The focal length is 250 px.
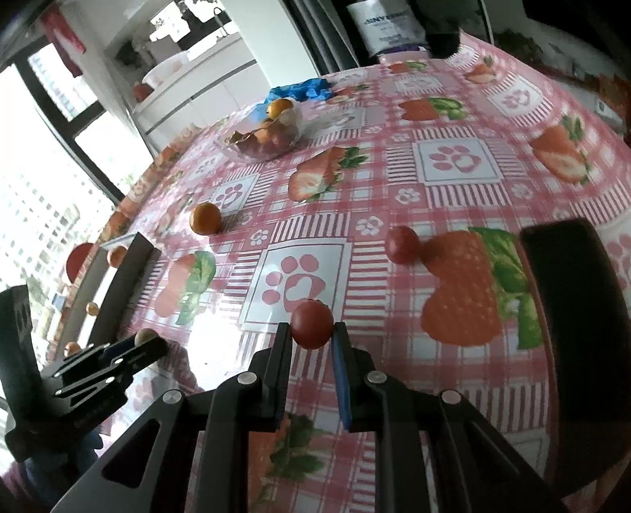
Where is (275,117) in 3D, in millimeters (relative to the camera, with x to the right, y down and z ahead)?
(-53, -187, 292)

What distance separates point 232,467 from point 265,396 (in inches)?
1.26

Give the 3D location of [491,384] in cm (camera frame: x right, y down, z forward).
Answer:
(8.6, 6.1, 8.6)

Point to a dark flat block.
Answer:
(574, 315)

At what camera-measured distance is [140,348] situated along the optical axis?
146mm

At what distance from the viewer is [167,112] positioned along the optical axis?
129.0 cm

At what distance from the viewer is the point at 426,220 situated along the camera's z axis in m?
0.156

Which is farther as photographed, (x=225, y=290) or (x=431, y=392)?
(x=225, y=290)

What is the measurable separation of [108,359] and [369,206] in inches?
9.98

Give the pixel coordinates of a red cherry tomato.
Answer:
(311,323)

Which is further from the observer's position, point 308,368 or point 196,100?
point 196,100

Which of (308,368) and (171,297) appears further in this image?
(171,297)

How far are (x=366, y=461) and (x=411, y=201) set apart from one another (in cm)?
16.8

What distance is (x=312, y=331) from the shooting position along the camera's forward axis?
0.346 feet

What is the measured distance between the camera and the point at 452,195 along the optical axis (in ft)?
0.523

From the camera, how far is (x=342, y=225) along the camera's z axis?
0.595ft

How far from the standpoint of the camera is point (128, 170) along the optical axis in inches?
62.00

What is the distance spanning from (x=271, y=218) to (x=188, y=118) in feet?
5.463

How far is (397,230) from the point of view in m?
0.139
